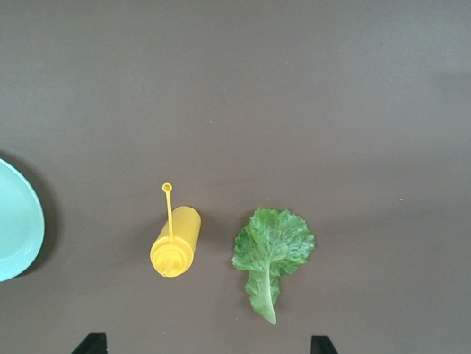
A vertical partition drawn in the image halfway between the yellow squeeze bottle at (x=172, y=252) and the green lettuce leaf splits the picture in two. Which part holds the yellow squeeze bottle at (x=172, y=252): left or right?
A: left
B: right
A

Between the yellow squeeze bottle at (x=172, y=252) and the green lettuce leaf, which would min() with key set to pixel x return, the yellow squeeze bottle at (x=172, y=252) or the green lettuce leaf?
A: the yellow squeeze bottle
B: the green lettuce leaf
A

